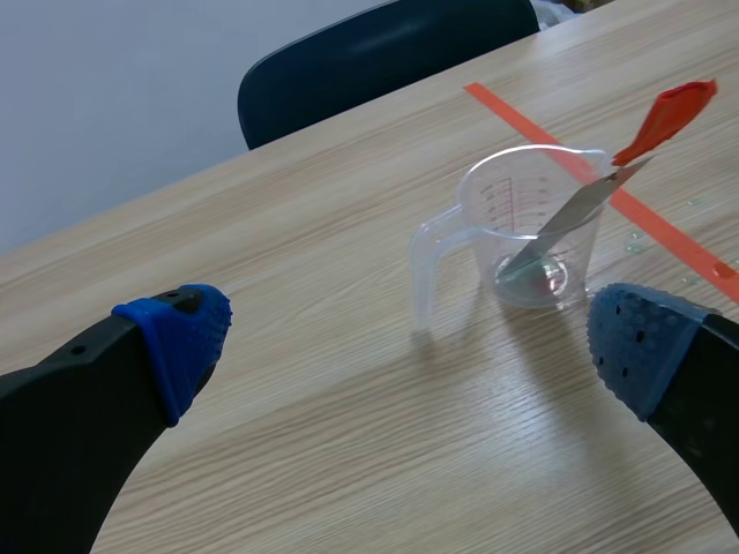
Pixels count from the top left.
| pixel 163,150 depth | 801 mm |
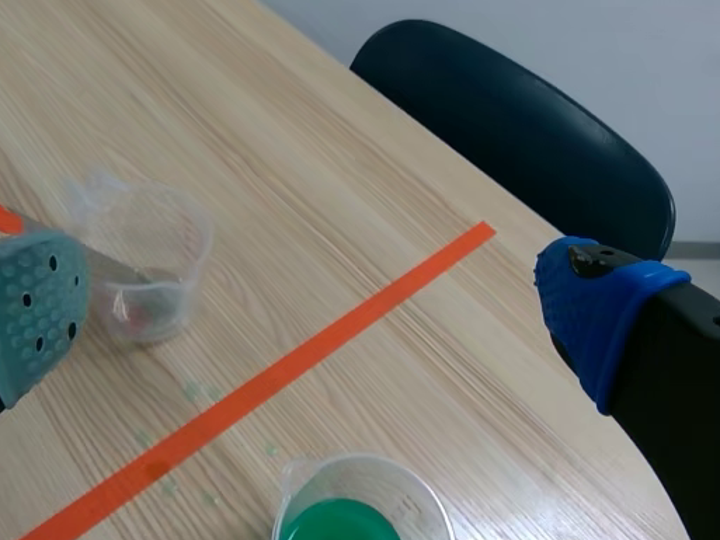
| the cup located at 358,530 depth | 338 mm |
